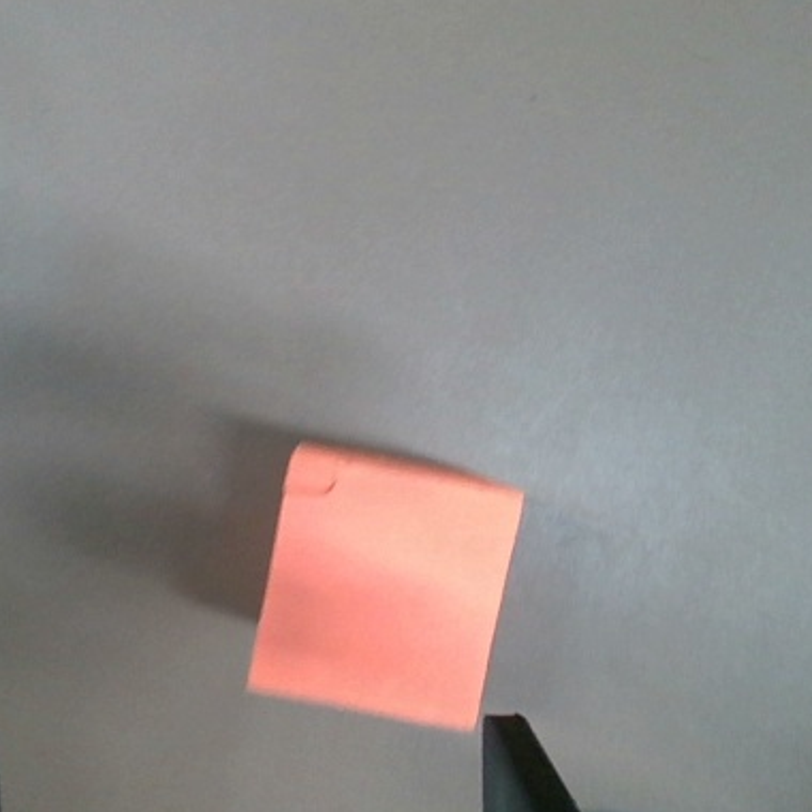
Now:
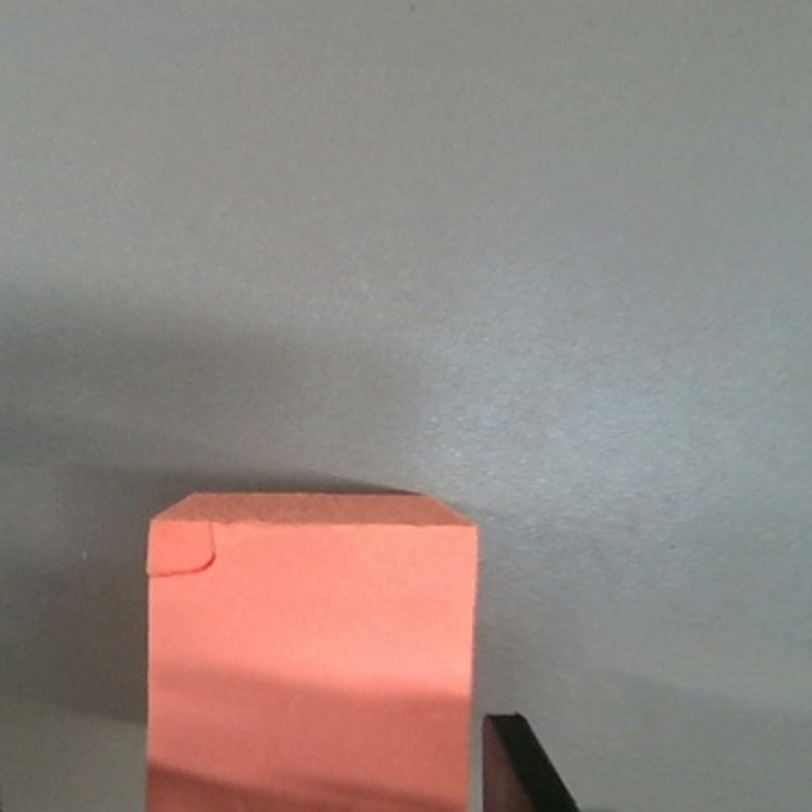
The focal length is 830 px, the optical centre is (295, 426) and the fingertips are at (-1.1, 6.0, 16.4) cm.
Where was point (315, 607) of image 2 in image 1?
[398, 534]
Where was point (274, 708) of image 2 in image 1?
[357, 601]
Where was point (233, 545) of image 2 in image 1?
[349, 478]
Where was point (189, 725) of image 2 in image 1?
[294, 603]
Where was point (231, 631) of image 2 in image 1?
[337, 541]
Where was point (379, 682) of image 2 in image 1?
[434, 598]
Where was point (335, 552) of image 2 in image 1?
[418, 496]
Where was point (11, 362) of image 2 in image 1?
[178, 320]
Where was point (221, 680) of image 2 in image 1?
[323, 575]
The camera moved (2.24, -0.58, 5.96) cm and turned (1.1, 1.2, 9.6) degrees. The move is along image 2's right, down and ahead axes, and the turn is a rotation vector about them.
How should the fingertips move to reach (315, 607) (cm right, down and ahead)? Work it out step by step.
In image 1: (398, 534)
Lens distortion: small
With the camera's turn undone = (398, 534) rotated by (-1.1, -1.2, -9.6) degrees = (399, 533)
Shift in x = 399 − 315 = 84 px
Pixels from centre = 399 − 295 = 104 px
Depth = (focal length × move right − pixels from centre × move ahead) / shift = (830 × 2.24 − 104 × 5.96) / 84 = (1859.2 − 619.84) / 84 = 1239.36 / 84 = 14.8 cm
Right of the camera = (x − centre x) × depth / focal length = (315 − 295) × 14.8 / 830 = 0.4 cm
Down from the camera = (y − centre y) × depth / focal length = (607 − 426) × 14.8 / 830 = 3.2 cm
Offset = (right, down, depth) − fingertips = (0.4, 3.2, 14.8) − (-1.1, 6.0, 16.4) = (1.5, -2.8, -1.6) cm
If I closed now, would that point be between the fingertips? no
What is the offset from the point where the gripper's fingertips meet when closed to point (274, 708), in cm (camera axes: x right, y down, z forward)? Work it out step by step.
In image 1: (357, 601)
Lens distortion: small
With the camera's turn undone = (357, 601) rotated by (-1.1, -1.2, -9.6) degrees = (370, 606)
Shift in y = 606 − 708 = -102 px
Pixels from centre = 606 − 426 = 180 px
Depth = (focal length × move down − pixels from centre × move ahead) / shift = (830 × (-0.58) − 180 × 5.96) / (-102) = (-481.4 − 1072.8) / (-102) = -1554.2 / (-102) = 15.2 cm
Right of the camera = (x − centre x) × depth / focal length = (274 − 295) × 15.2 / 830 = -0.4 cm
Down from the camera = (y − centre y) × depth / focal length = (708 − 426) × 15.2 / 830 = 5.2 cm
Offset = (right, down, depth) − fingertips = (-0.4, 5.2, 15.2) − (-1.1, 6.0, 16.4) = (0.7, -0.8, -1.2) cm
If I closed now, would that point be between the fingertips? yes
